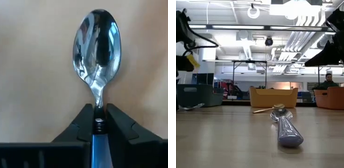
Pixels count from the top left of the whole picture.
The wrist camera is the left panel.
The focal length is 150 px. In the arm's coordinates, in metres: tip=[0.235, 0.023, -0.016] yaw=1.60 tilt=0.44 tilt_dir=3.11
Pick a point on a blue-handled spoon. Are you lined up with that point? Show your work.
Blue-handled spoon: pixel (96, 46)
Where the gripper would land: (99, 111)
Error right in the picture ≈ -0.002 m
Error up in the picture ≈ 0.043 m
Picture right, in the arm's axes = (cos(yaw), sin(yaw)) = (cos(1.60), sin(1.60)) = (-0.029, 1.000)
Picture up, in the arm's axes = (-sin(yaw), cos(yaw)) = (-1.000, -0.029)
Move = error right × picture right + error up × picture up = -0.002 × (-0.029, 1.000) + 0.043 × (-1.000, -0.029) = (-0.043, -0.003) m
Target = tip + move = (0.235, 0.023) + (-0.043, -0.003) = (0.192, 0.020) m
Distance to move = √((-0.043)² + (-0.003)²) = 0.043 m
Lined up (within 0.02 m)? 0.043 ≥ 0.02, so no
